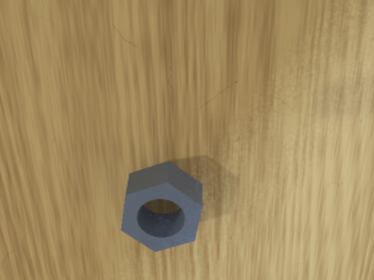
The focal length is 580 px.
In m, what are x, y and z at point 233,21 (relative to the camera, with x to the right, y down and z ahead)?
(0.013, -0.034, 0.174)

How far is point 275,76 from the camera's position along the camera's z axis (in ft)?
0.597

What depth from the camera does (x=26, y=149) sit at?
0.196 meters

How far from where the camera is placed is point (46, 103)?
18.8 centimetres

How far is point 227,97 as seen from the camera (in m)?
0.186

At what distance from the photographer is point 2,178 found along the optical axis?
0.663 feet

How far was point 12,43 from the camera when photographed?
178 mm

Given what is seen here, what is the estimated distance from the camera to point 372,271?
0.220 m

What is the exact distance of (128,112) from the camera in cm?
18.9

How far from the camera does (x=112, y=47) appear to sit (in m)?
0.178
